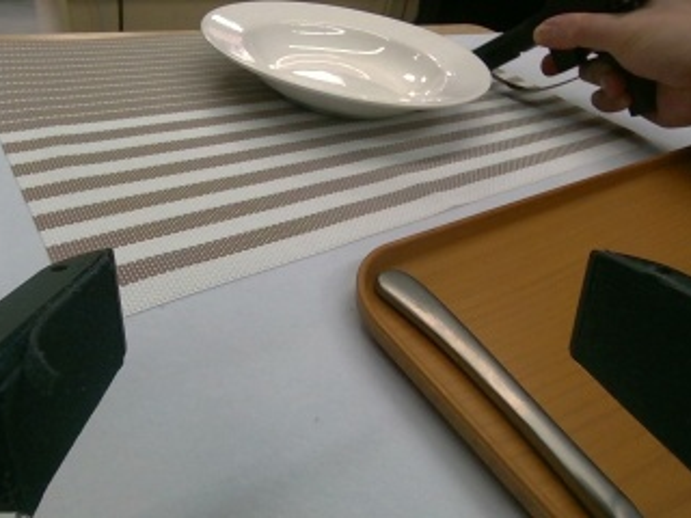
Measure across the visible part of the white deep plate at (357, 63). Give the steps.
True size ≈ 19.5 cm
Edges: (204, 33), (487, 90)
Size in the image = √((487 − 204)² + (90 − 33)²) = 289 px
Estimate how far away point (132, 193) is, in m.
0.23
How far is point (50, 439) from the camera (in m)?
0.07
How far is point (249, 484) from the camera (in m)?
0.13
